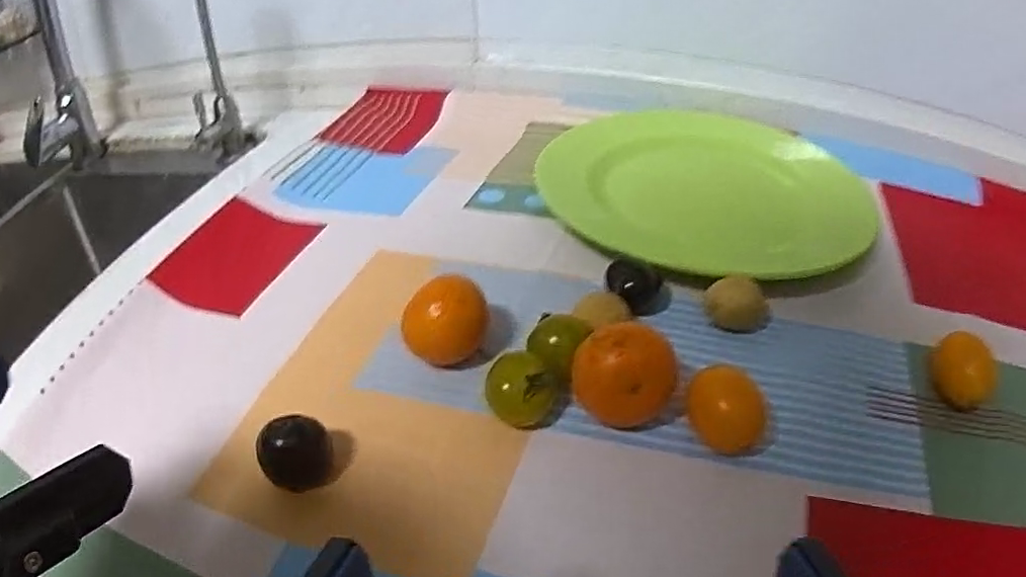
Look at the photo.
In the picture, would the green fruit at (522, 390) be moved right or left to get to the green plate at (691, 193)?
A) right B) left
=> A) right
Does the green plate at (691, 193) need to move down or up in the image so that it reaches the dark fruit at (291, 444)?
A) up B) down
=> B) down
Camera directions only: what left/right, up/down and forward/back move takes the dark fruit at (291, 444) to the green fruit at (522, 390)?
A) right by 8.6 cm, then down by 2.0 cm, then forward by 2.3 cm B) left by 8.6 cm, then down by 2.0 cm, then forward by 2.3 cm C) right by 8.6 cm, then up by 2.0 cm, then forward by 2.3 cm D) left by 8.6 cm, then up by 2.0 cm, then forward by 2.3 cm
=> C) right by 8.6 cm, then up by 2.0 cm, then forward by 2.3 cm
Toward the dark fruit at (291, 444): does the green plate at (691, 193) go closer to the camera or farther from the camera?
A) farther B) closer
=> B) closer
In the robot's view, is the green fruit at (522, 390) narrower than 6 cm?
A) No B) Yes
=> B) Yes
